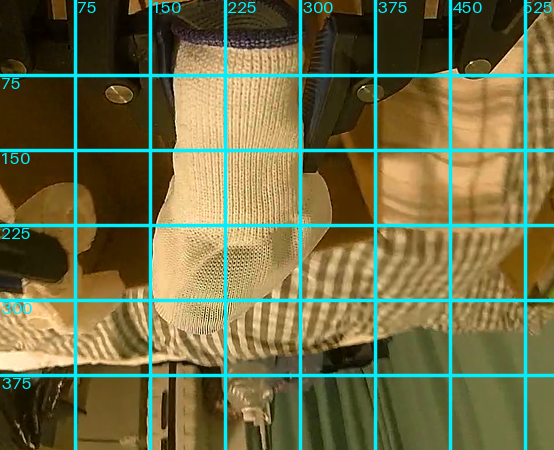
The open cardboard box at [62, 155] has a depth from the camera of 24.1 centimetres.
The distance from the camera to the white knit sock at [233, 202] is 9.7 centimetres.
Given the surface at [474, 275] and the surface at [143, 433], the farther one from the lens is the surface at [143, 433].
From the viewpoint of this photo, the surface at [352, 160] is 25.2 centimetres away.
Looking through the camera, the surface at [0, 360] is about 60.4 centimetres away.
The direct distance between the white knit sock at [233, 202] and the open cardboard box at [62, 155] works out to 21.5 centimetres.
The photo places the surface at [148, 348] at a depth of 49.8 centimetres.
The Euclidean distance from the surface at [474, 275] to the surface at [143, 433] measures 186.7 centimetres.
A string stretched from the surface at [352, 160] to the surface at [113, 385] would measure 202.3 centimetres.
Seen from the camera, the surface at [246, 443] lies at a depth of 191.2 centimetres.
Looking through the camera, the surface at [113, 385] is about 175.4 centimetres away.
